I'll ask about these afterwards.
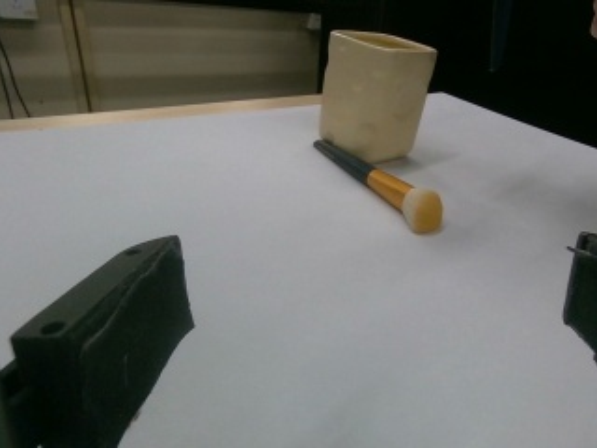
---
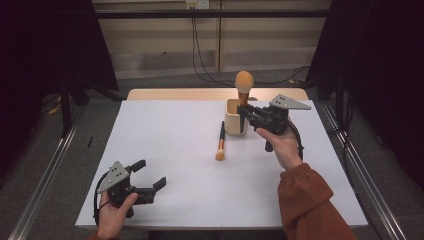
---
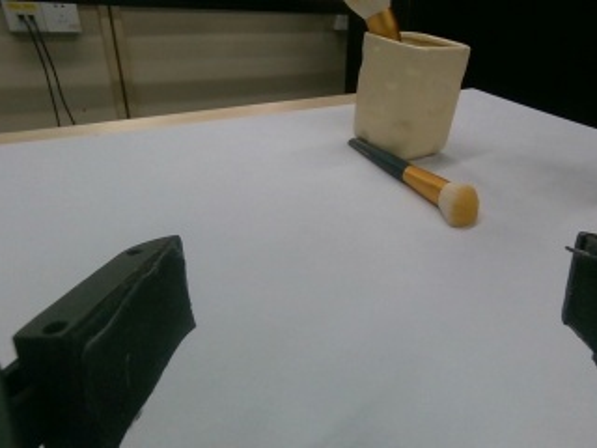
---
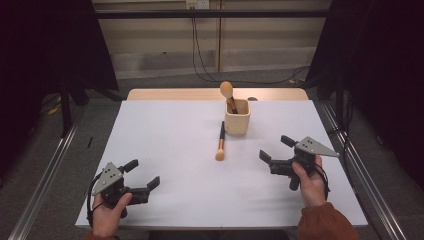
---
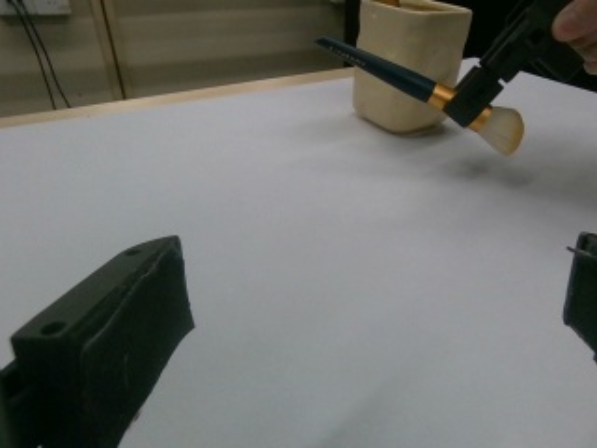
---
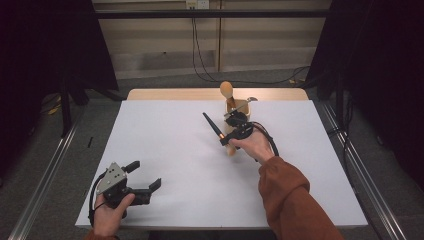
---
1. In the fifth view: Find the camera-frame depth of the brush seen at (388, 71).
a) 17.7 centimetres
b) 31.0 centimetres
b)
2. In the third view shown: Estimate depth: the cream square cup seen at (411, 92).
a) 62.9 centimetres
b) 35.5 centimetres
b)
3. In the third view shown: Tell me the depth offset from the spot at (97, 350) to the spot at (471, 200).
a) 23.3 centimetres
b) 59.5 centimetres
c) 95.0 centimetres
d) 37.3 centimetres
a)
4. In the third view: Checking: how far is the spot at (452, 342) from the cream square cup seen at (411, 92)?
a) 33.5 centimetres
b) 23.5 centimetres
b)
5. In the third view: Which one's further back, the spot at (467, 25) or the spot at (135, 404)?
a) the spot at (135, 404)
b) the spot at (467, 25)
b)
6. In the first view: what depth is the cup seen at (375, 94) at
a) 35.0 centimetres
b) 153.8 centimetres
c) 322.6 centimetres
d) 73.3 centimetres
a)
